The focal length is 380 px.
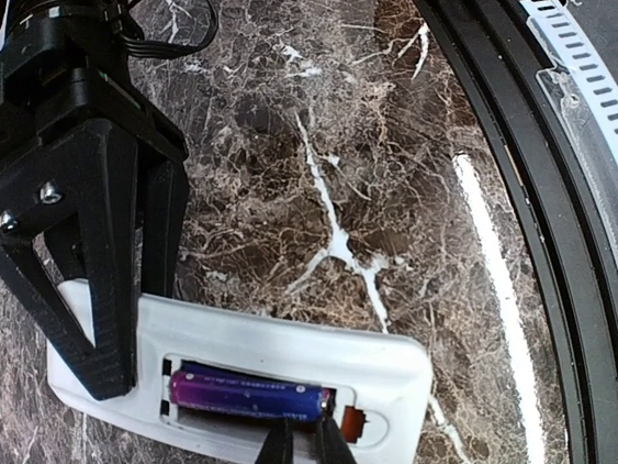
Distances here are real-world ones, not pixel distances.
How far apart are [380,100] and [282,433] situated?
8.82 inches

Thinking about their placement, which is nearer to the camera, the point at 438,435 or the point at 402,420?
the point at 402,420

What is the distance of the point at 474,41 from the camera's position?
0.792 feet

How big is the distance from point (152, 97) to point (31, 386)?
29.7 centimetres

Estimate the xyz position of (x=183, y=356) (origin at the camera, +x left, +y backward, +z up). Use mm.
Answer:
(36, -101, -36)

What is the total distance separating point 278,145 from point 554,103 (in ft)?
0.655

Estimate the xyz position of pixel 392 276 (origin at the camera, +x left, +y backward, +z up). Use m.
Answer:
(-0.050, -0.219, -0.026)

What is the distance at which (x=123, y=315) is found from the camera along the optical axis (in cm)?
9.7

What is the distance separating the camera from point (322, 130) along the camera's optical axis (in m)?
0.253

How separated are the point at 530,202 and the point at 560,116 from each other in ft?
0.228

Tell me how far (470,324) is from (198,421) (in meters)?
0.162

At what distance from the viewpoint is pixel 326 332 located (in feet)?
0.332

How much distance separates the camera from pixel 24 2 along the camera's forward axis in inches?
3.92

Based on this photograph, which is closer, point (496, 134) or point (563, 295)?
point (563, 295)

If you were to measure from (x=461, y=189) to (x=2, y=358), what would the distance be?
1.473 feet

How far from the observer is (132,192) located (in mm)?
99

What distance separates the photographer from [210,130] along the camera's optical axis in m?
0.277

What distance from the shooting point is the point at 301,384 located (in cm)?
9.8

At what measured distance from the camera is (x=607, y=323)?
0.178 m

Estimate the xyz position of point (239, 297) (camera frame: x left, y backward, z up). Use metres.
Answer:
(0.045, -0.240, -0.042)

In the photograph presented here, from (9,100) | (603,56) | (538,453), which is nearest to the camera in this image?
(9,100)

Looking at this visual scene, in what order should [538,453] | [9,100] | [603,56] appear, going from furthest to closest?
[603,56], [538,453], [9,100]

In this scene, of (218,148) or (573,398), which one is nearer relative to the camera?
(573,398)
